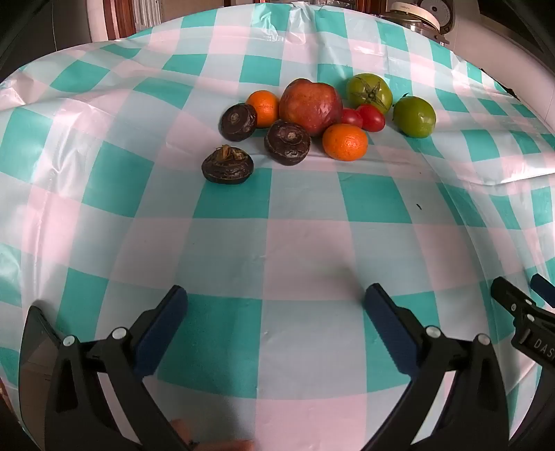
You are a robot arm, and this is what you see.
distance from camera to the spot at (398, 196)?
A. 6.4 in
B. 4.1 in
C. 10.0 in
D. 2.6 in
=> A. 6.4 in
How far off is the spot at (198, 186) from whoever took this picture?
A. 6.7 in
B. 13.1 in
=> A. 6.7 in
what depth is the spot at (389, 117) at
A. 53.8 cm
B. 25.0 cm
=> B. 25.0 cm
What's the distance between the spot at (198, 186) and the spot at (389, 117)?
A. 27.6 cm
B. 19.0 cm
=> A. 27.6 cm
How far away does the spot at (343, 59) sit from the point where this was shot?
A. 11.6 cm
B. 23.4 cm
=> B. 23.4 cm
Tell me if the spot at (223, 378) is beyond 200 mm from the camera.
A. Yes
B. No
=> B. No
